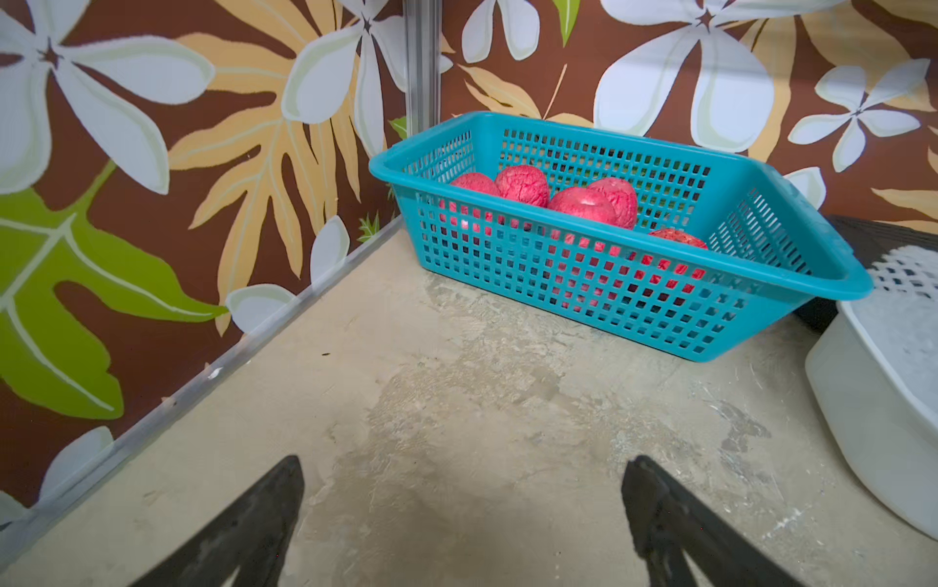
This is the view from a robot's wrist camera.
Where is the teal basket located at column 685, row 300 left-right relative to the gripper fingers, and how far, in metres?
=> 0.157 metres right
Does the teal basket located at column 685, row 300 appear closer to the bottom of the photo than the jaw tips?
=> no
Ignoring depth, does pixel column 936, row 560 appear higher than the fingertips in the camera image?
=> no
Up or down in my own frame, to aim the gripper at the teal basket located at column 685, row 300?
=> down
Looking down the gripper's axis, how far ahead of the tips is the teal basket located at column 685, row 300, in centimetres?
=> about 14.5 centimetres
